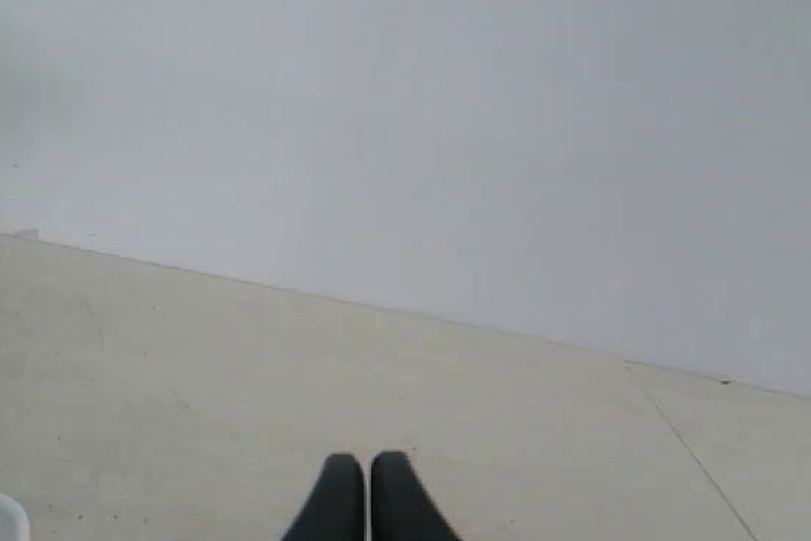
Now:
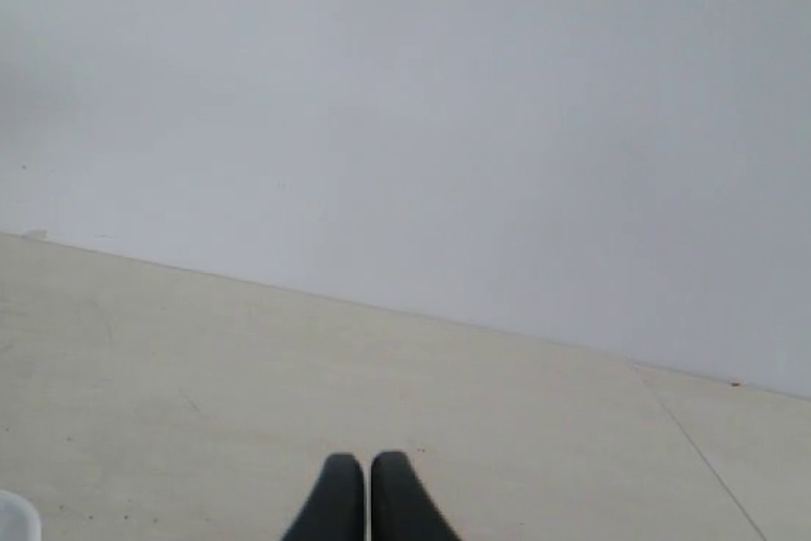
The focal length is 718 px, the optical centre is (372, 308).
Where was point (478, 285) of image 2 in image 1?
[471, 284]
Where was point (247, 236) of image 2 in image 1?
[240, 234]
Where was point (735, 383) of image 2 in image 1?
[725, 381]
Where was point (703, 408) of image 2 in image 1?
[695, 406]
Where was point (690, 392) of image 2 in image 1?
[682, 390]
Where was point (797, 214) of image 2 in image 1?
[788, 213]
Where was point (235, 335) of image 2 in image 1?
[227, 334]
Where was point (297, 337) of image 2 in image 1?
[289, 335]
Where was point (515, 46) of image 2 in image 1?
[506, 44]
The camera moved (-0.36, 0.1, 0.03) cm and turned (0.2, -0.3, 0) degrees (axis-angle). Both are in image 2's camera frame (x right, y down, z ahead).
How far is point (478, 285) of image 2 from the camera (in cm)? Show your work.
Same point in image 1: (471, 284)
Lens distortion: small
Without the rotation = (471, 284) rotated by (-0.2, 0.3, 0) degrees = (475, 286)
Shift in x = 475 - 478 = -3 px, too small to triangulate
Depth ≈ 70.2 cm
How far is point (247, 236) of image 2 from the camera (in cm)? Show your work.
Same point in image 1: (240, 234)
Lens distortion: small
Without the rotation = (240, 234) rotated by (-0.2, 0.3, 0) degrees = (244, 237)
Shift in x = 244 - 247 = -3 px, too small to triangulate
Depth ≈ 67.2 cm
